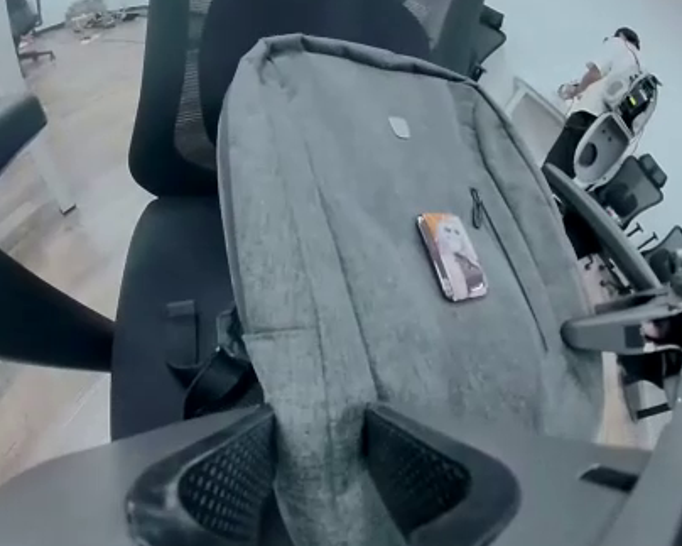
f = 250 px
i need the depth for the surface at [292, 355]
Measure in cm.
Roughly 10 cm.
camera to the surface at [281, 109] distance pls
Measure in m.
Roughly 0.15 m.
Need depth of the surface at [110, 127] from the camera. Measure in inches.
Roughly 33 in.
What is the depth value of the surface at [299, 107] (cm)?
Roughly 16 cm.
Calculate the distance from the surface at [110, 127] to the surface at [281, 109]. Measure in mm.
Roughly 1391 mm.
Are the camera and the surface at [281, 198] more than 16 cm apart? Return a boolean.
False
